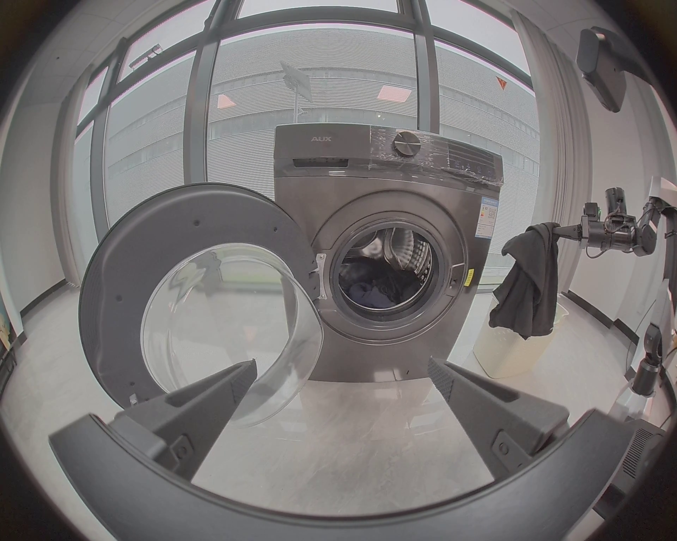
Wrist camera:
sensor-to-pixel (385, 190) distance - 38.5 cm
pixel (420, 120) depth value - 88.1 cm
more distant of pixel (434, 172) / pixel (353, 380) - pixel (353, 380)
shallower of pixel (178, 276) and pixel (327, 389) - pixel (178, 276)
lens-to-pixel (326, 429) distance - 47.8 cm
